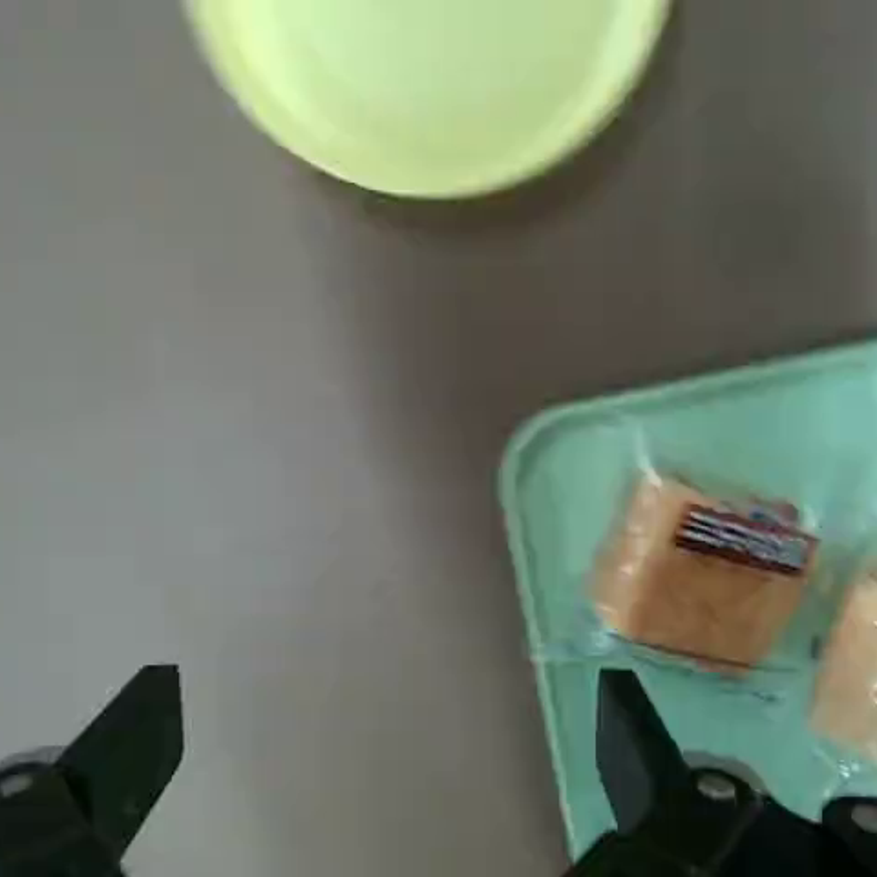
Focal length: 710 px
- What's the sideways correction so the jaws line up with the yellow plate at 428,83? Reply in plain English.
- The lateral offset of the yellow plate at 428,83 from the gripper fingertips is 0.5 centimetres right.
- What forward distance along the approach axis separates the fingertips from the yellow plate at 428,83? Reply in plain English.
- Depth-wise, along the approach, the yellow plate at 428,83 lies in front of the fingers by 16.0 centimetres.
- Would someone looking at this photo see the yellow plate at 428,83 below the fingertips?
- No.
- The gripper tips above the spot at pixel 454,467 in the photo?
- No.
